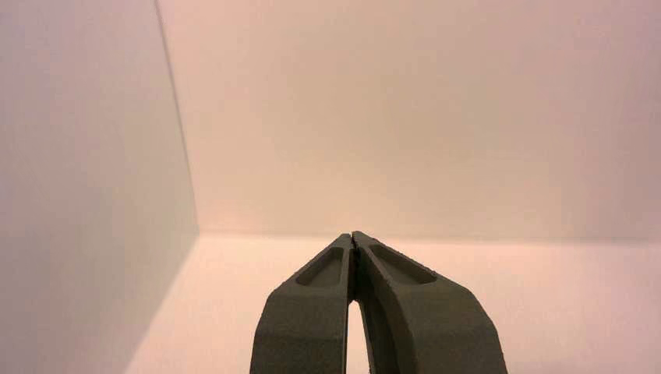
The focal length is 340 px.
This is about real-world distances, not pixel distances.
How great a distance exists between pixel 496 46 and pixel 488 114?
10.7 centimetres

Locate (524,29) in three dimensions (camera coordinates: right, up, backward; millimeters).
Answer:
(293, 242, -501)

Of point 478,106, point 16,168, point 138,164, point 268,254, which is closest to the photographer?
point 16,168

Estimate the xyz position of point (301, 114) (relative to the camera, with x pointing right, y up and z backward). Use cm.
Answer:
(-4.8, 12.6, -56.7)

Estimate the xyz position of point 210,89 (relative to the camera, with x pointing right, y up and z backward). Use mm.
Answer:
(-194, 163, -549)

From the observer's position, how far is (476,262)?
0.636 m

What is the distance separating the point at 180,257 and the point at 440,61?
1.839ft

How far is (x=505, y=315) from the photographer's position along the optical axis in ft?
1.773

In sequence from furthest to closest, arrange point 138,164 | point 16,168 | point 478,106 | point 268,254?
1. point 268,254
2. point 478,106
3. point 138,164
4. point 16,168

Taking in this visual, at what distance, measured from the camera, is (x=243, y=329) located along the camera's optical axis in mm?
510

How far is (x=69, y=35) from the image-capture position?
14.35 inches

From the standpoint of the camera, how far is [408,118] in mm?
569

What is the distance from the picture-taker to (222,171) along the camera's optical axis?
0.623 meters

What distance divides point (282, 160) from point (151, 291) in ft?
0.998

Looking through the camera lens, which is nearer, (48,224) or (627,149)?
(48,224)

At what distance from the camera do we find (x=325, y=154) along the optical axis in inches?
23.74

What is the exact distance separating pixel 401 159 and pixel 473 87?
0.165m

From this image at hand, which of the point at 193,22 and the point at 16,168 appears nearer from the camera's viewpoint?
the point at 16,168

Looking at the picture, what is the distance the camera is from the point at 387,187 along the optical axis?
2.090ft

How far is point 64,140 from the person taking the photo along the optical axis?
0.367m

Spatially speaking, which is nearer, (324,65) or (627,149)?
(324,65)

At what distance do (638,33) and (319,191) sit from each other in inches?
21.94

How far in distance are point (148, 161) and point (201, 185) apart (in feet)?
0.441
